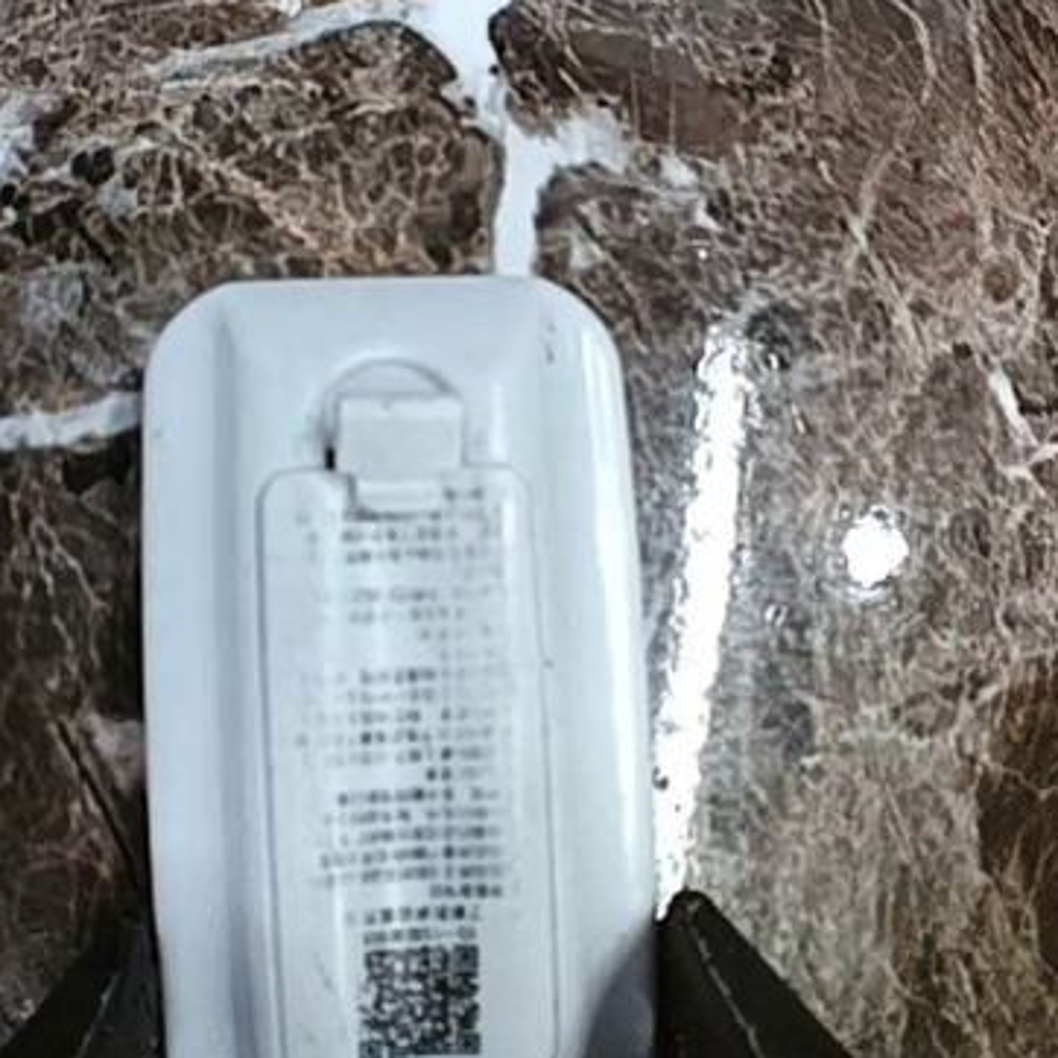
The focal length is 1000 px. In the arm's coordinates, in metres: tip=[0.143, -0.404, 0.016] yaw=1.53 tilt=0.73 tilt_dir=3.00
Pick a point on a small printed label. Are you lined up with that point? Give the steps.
Small printed label: pixel (407, 752)
Spot straight below the gripper: (417, 950)
Offset right in the image: about -0.002 m
Offset up in the image: about 0.022 m
Image right, in the arm's axes = (cos(yaw), sin(yaw)) = (cos(1.53), sin(1.53)) = (0.041, 0.999)
Image up, in the arm's axes = (-sin(yaw), cos(yaw)) = (-0.999, 0.041)
Move = offset right * image right + offset up * image up = -0.002 * (0.041, 0.999) + 0.022 * (-0.999, 0.041) = (-0.022, -0.001) m
Goal = tip + move = (0.143, -0.404) + (-0.022, -0.001) = (0.121, -0.405) m
Distance to move = sqrt((-0.022)^2 + (-0.001)^2) = 0.022 m
Lined up (within 0.02 m)? 0.022 >= 0.02, so no
